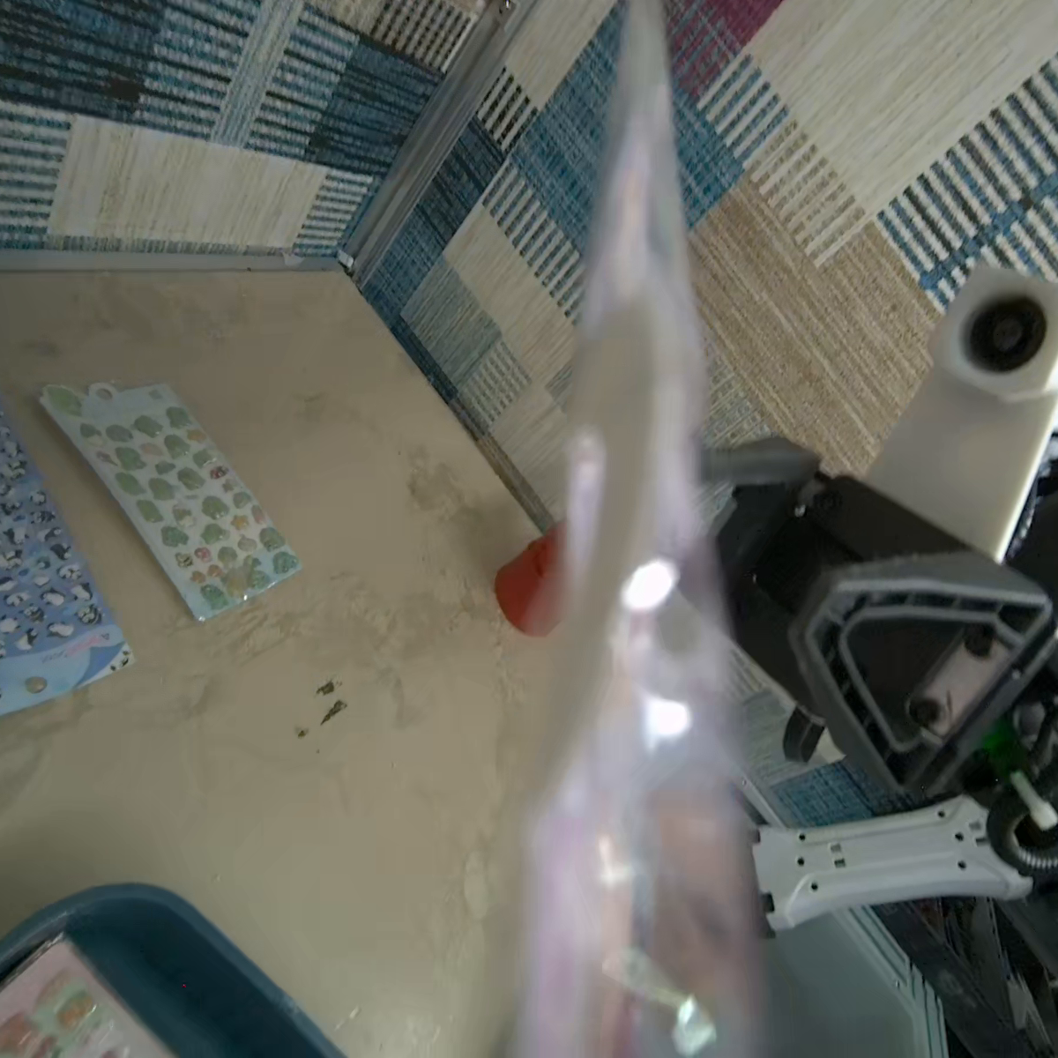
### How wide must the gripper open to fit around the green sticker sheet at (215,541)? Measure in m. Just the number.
0.085

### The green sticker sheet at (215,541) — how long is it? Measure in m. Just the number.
0.197

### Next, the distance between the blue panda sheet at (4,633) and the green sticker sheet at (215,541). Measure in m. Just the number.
0.137

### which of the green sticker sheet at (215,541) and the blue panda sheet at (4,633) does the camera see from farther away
green sticker sheet

